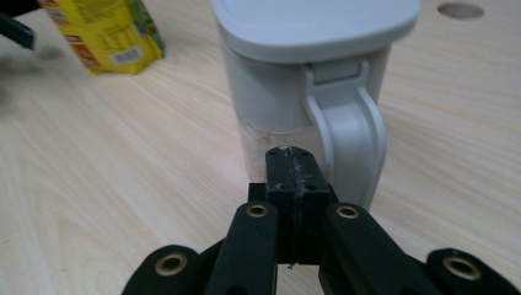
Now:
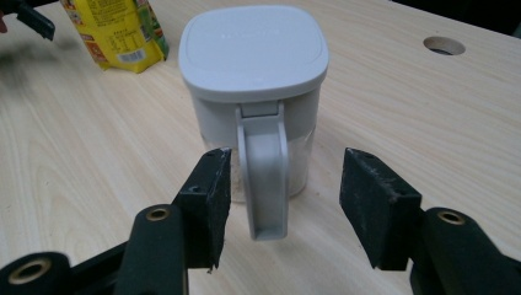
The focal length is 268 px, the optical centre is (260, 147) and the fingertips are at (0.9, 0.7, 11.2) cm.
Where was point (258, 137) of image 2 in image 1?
[334, 110]
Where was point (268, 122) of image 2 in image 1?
[344, 88]
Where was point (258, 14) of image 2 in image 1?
out of view
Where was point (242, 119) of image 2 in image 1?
[316, 87]
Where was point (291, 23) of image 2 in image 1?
out of view
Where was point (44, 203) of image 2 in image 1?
[50, 232]
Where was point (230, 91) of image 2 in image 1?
[305, 44]
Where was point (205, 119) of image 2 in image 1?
[250, 98]
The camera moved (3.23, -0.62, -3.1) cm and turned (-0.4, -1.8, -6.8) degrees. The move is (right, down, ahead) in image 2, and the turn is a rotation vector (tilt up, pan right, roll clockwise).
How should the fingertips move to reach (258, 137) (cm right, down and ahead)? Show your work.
In image 1: (334, 110)
Lens distortion: small
With the camera's turn undone = (334, 110) rotated by (0.4, 1.8, 6.8) degrees = (347, 117)
Parallax in x = 347 − 258 = 89 px
Pixels from centre = 347 − 260 = 87 px
Depth = (focal length × move right − pixels from centre × move ahead) ÷ parallax = (268 × 3.23 − 87 × (-3.1)) ÷ 89 = (865.64 − (-269.7)) ÷ 89 = 1135.34 ÷ 89 = 12.8 cm
Right of the camera = (x − centre x) × depth ÷ focal length = (258 − 260) × 12.8 ÷ 268 = -0.1 cm
Down from the camera = (y − centre y) × depth ÷ focal length = (137 − 147) × 12.8 ÷ 268 = -0.5 cm
Offset = (right, down, depth) − fingertips = (-0.1, -0.5, 12.8) − (0.9, 0.7, 11.2) = (-1.0, -1.2, 1.6) cm
Between the fingers? no
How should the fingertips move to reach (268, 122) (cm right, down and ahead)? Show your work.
In image 1: (344, 88)
Lens distortion: small
With the camera's turn undone = (344, 88) rotated by (0.4, 1.8, 6.8) degrees = (360, 96)
Parallax in x = 360 − 268 = 92 px
Pixels from centre = 360 − 260 = 100 px
Depth = (focal length × move right − pixels from centre × move ahead) ÷ parallax = (268 × 3.23 − 100 × (-3.1)) ÷ 92 = (865.64 − (-310)) ÷ 92 = 1175.64 ÷ 92 = 12.8 cm
Right of the camera = (x − centre x) × depth ÷ focal length = (268 − 260) × 12.8 ÷ 268 = 0.4 cm
Down from the camera = (y − centre y) × depth ÷ focal length = (122 − 147) × 12.8 ÷ 268 = -1.2 cm
Offset = (right, down, depth) − fingertips = (0.4, -1.2, 12.8) − (0.9, 0.7, 11.2) = (-0.5, -1.9, 1.6) cm
Between the fingers? no
